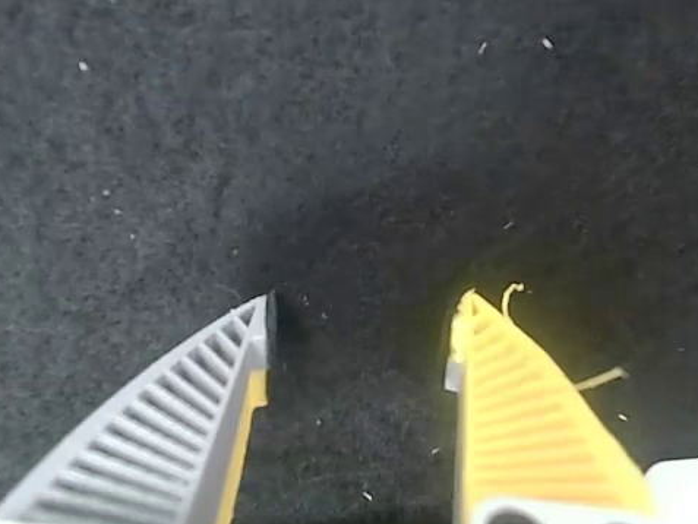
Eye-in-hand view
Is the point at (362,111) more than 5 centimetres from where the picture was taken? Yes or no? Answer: yes
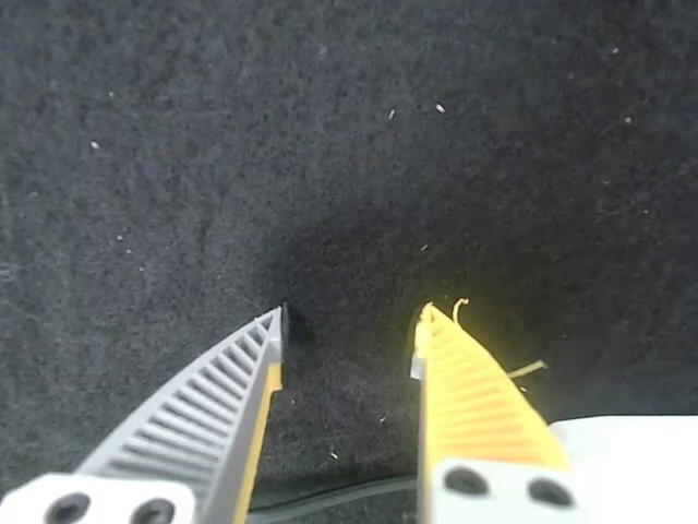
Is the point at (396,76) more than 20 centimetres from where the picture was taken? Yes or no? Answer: no
